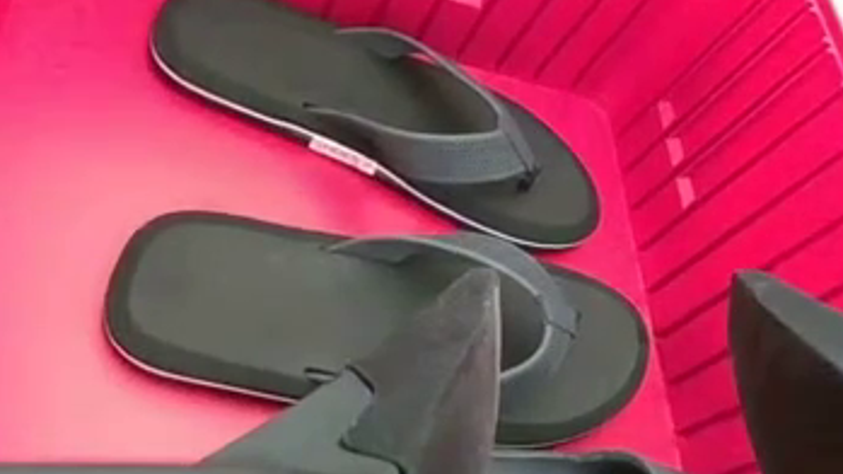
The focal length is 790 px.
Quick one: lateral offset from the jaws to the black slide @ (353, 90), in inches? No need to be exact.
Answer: left 5 inches
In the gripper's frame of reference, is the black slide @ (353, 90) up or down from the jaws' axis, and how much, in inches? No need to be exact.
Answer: down 3 inches
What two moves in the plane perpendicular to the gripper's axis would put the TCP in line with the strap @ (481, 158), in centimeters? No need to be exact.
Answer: left 4 centimeters, down 10 centimeters
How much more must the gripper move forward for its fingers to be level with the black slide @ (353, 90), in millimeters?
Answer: 360 millimeters
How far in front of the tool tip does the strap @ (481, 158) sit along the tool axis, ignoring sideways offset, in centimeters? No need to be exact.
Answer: 32 centimeters
